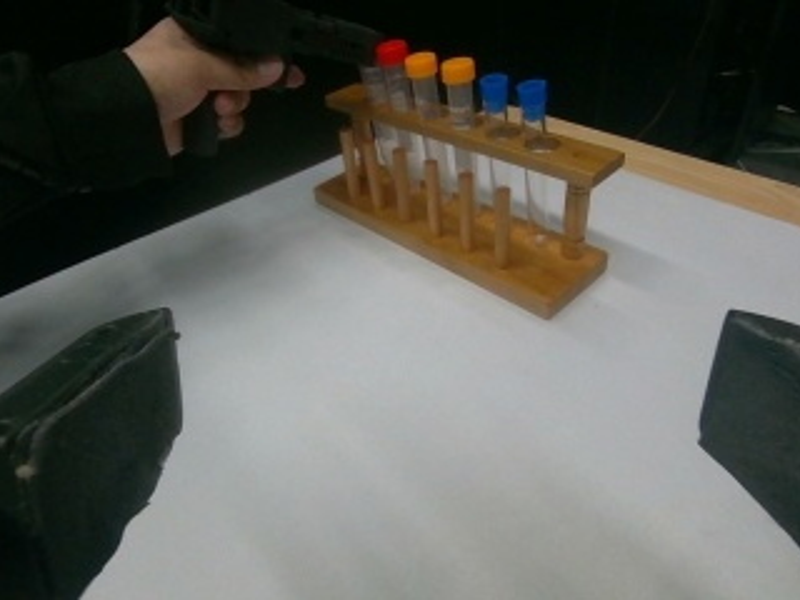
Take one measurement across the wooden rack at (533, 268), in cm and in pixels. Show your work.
Actual size ≈ 10.5 cm
Edge pixels: (444, 266), (482, 116)
Size in the image = √((482 − 444)² + (266 − 116)²) = 155 px
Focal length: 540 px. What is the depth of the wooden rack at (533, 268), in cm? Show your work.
Depth = focal length × actual size / size in the image = 540 × 10.5 / 155 = 36.6 cm
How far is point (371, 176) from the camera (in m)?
0.42
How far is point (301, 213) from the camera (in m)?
0.47
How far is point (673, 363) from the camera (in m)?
0.30
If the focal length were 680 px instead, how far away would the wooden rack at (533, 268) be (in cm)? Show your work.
Depth = focal length × actual size / size in the image = 680 × 10.5 / 155 = 46.1 cm
